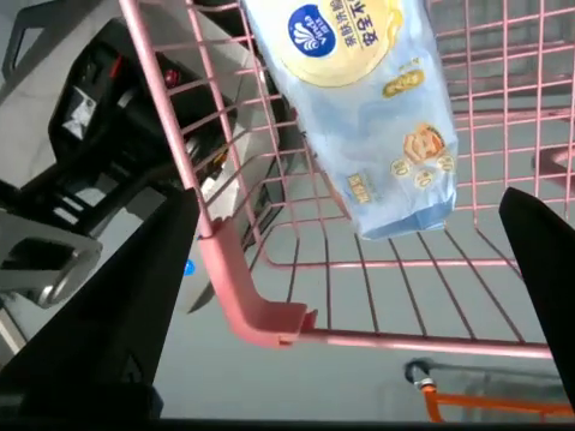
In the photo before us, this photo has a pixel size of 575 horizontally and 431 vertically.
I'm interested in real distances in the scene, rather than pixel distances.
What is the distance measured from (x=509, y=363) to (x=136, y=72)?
1.285 m

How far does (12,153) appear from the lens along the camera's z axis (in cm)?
86.3

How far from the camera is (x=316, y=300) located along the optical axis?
3.666 feet

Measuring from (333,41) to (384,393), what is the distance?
1308 millimetres

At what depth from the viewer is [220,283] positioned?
0.790 ft

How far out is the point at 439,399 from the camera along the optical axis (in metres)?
1.201

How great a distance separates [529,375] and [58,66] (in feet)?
4.873

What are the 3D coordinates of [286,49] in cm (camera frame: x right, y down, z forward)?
(0.0, -8.5, 20.3)

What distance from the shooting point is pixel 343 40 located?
196 mm

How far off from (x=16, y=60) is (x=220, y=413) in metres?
1.287

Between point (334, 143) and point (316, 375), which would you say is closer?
point (334, 143)

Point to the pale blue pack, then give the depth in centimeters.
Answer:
(353, 108), 20.6 centimeters

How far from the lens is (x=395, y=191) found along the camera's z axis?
0.218 m

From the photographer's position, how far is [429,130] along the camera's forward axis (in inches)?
8.06

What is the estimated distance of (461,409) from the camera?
122.8 centimetres

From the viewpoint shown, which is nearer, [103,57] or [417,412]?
[103,57]

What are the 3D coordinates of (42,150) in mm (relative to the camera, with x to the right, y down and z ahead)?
(-502, -133, 844)

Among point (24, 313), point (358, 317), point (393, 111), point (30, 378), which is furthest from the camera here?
point (24, 313)
